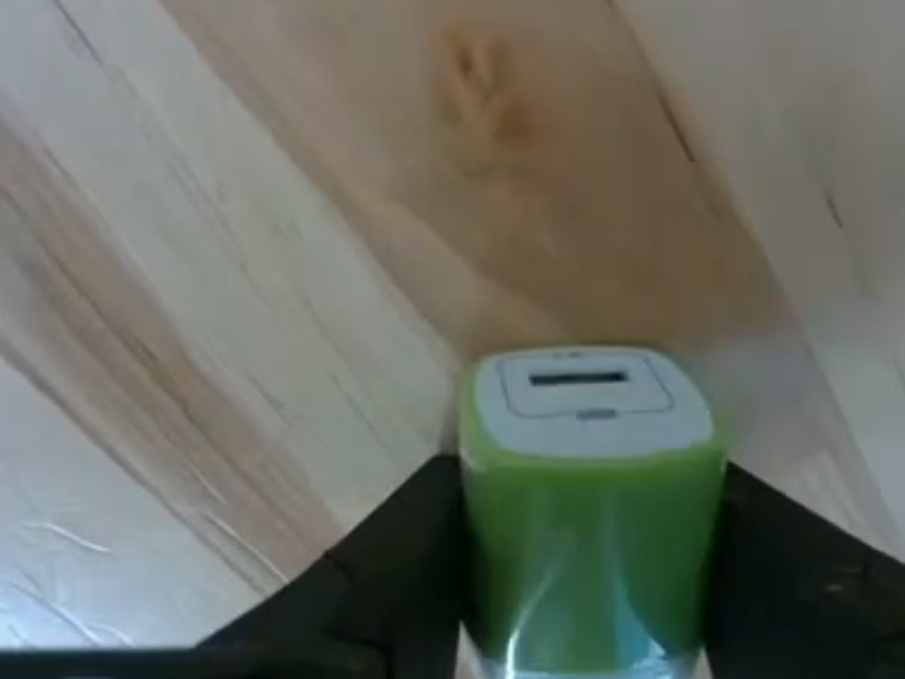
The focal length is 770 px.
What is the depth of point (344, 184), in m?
0.089
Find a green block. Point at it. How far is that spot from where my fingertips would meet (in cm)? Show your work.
Where the fingertips would meet: pixel (578, 484), depth ≈ 11.0 cm
Green block: pixel (589, 508), depth ≈ 8.1 cm
Forward = object depth − fingertip depth = 8.1 − 11.0 = -2.9 cm
Right of the fingertips ≈ -0.1 cm
Down from the fingertips ≈ -0.2 cm
Total distance = √(forward² + right² + down²) = √((-2.9)² + (-0.1)² + (-0.2)²) = 2.9 cm
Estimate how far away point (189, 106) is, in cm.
8.3
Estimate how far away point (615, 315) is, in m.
0.100
